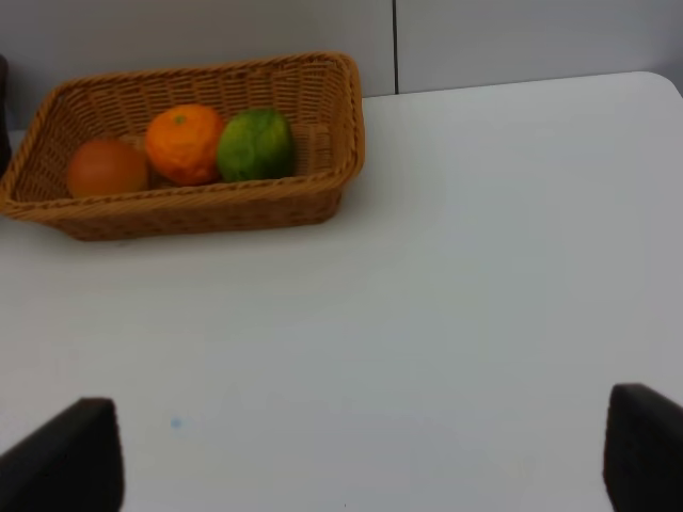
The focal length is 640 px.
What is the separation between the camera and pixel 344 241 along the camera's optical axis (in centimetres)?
53.0

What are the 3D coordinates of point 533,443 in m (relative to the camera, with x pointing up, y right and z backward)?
(-0.110, 0.117, -0.393)

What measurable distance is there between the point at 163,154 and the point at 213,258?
0.323 ft

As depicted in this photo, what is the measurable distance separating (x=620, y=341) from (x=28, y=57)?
57.8 cm

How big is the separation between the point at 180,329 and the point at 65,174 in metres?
0.208

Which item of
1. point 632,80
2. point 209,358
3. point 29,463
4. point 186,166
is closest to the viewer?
point 29,463

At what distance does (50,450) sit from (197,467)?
0.330 metres

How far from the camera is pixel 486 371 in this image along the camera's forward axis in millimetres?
430

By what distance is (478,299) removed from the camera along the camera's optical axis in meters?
0.473

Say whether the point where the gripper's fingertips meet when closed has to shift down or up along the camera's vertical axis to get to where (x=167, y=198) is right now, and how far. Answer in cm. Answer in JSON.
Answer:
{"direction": "up", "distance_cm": 7.7}

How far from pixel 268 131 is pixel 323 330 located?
0.173 m

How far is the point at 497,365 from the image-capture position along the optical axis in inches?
17.04

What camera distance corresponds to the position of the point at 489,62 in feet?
2.105

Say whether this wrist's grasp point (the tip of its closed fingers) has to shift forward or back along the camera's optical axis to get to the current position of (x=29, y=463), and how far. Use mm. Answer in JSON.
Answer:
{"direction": "back", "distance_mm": 27}

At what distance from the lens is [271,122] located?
534mm

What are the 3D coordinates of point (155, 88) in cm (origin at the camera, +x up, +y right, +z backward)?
(16.5, -17.6, -61.8)

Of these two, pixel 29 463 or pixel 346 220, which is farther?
pixel 346 220

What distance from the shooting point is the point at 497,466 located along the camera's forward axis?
0.385 m

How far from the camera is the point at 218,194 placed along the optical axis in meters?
0.484

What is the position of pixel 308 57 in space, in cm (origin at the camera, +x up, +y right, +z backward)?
(19.1, -2.9, -60.4)

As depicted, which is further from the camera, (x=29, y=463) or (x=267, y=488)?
(x=267, y=488)

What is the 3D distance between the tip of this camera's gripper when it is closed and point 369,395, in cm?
31.4

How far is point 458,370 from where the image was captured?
0.433 metres

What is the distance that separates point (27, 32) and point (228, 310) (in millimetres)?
342

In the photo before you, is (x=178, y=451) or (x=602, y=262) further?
(x=602, y=262)

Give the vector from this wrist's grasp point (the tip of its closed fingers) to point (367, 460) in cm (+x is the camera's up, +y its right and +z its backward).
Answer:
(-9.2, 1.2, -27.7)

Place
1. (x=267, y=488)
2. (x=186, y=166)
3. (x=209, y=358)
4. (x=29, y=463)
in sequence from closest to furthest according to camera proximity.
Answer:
(x=29, y=463), (x=267, y=488), (x=209, y=358), (x=186, y=166)
